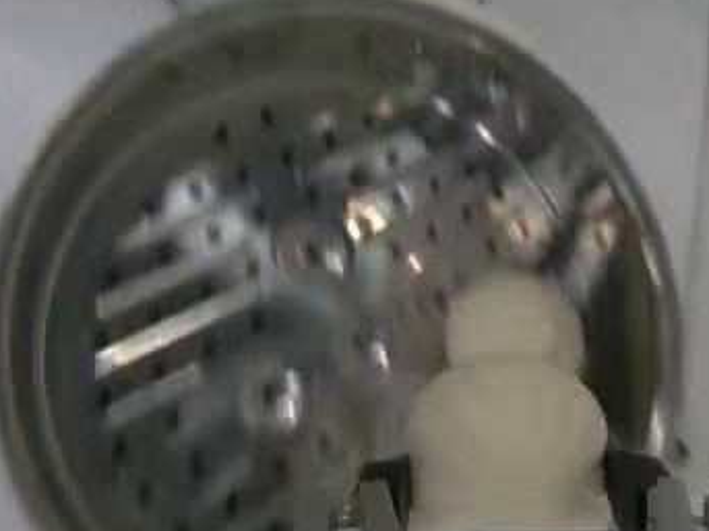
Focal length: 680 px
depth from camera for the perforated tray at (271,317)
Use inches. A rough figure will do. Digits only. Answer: 14
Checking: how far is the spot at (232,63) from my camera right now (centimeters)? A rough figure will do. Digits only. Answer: 34
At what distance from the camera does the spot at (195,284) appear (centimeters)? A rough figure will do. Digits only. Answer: 34
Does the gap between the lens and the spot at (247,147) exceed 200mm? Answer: Yes
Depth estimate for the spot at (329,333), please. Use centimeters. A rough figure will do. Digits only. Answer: 35
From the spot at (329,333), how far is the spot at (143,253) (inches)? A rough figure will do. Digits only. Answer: 4
